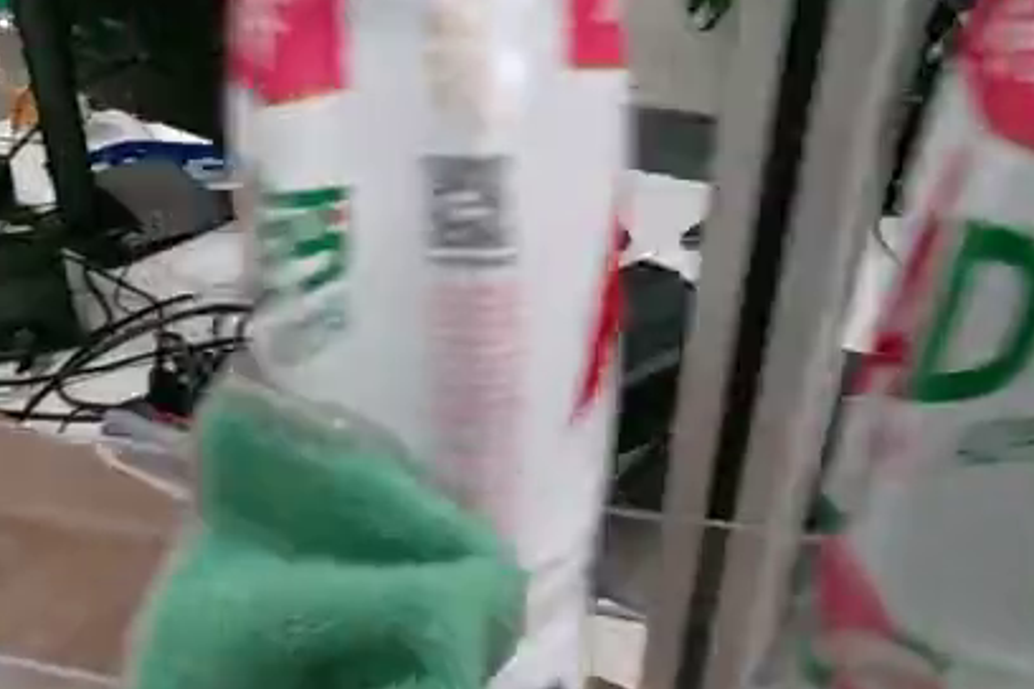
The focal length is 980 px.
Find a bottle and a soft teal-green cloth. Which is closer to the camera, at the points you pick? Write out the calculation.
Bottle: pixel (429, 84), depth ≈ 12.3 cm
Soft teal-green cloth: pixel (333, 588), depth ≈ 14.5 cm
Comparison: 12.3 < 14.5
Closer to the camera: bottle
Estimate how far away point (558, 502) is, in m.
0.162
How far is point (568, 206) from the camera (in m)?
0.137
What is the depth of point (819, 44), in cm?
23.5
